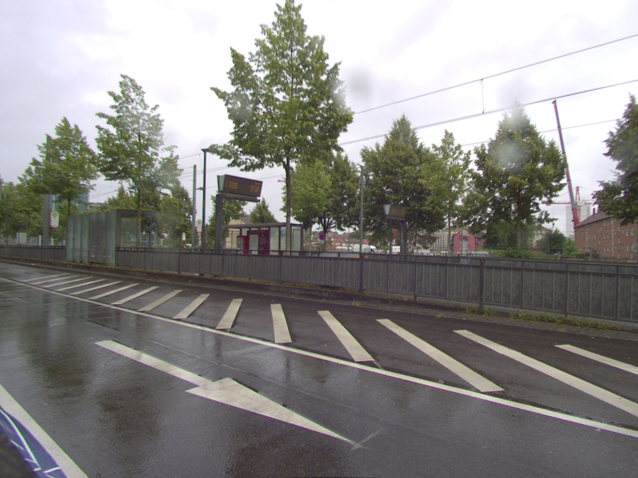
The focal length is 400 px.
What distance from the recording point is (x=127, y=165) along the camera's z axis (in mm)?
17170

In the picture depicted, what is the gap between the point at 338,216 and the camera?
39.1 m

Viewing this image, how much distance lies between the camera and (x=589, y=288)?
6.24m

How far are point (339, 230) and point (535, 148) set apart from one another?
2094 centimetres

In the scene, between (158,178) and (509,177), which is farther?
(509,177)

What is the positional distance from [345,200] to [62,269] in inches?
970

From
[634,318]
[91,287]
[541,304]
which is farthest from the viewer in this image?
[91,287]

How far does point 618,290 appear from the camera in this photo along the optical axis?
237 inches

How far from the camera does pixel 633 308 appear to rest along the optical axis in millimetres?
5874

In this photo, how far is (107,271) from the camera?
1933cm

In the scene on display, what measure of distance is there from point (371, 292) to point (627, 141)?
25.1 meters

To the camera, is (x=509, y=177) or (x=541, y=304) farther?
(x=509, y=177)

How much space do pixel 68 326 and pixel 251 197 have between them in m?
8.18

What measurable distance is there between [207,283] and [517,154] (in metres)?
23.6

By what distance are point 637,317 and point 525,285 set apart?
1.63 m

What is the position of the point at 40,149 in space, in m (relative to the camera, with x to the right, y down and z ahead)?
(-16.50, -5.16, 24.35)

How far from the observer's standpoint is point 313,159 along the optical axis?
12273mm

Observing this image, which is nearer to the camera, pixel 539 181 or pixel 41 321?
pixel 41 321

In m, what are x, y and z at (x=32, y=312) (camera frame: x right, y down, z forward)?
(-6.40, 1.61, 9.18)

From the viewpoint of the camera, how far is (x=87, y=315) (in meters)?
8.69

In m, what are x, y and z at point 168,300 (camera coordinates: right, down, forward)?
(-4.12, 1.64, 11.09)

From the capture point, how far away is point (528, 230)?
31.1m

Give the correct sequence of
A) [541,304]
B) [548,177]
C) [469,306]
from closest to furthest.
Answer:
[541,304], [469,306], [548,177]
